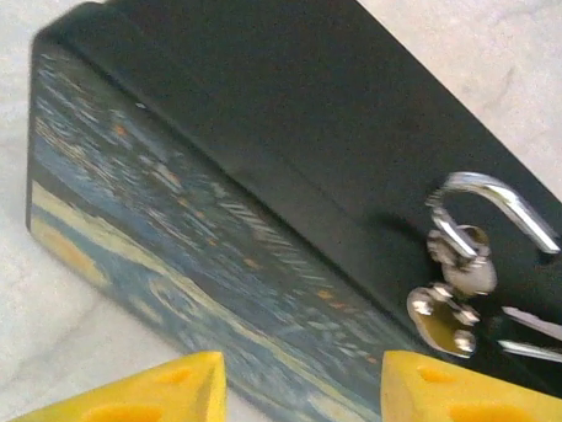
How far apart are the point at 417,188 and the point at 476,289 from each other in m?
0.032

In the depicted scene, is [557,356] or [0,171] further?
[0,171]

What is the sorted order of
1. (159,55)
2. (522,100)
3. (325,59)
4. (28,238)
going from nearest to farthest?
(159,55) < (325,59) < (28,238) < (522,100)

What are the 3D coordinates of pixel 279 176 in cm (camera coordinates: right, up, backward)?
(0.0, 0.9, -12.5)

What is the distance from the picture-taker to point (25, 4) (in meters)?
0.289

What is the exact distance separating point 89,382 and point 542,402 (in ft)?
0.802

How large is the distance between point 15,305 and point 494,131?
0.391 metres

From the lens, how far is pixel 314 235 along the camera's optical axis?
0.406 ft

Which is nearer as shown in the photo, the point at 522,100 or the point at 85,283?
the point at 85,283

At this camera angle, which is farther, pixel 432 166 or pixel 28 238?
pixel 28 238

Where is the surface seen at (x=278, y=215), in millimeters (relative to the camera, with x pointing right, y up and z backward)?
(-1, -1, -122)

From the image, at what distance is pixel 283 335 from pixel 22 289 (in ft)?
0.523

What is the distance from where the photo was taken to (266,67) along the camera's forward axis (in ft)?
0.441

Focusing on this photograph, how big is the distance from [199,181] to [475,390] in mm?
81

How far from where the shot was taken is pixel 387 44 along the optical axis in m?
0.154

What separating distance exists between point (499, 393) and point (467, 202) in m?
0.078

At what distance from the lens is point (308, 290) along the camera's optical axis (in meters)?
0.138

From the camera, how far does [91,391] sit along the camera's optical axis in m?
0.075

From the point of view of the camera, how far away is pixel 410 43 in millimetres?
408

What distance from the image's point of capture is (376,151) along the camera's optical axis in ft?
0.458

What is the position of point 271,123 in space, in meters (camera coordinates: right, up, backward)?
(-0.003, 0.024, -0.130)

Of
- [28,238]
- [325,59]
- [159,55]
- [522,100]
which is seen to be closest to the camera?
[159,55]

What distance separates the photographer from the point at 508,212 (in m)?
0.112
